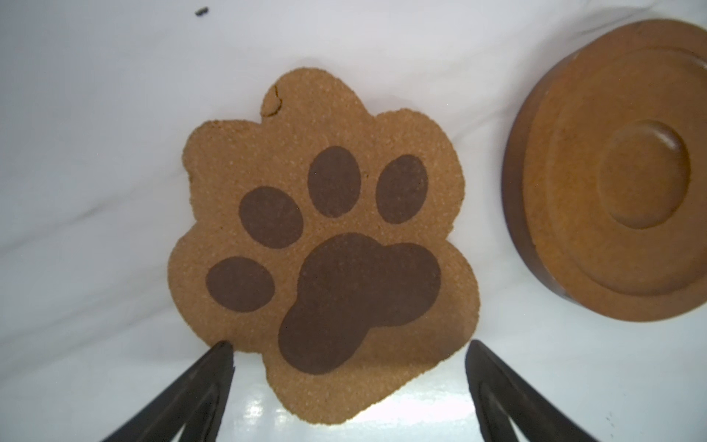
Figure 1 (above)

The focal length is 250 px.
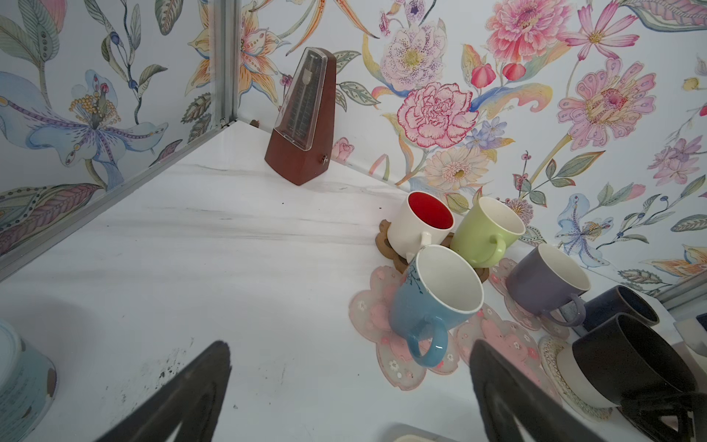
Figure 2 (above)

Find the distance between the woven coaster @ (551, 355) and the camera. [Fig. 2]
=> I'd say 38.1 centimeters.
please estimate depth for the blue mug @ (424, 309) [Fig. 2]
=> 25.8 centimeters or so.
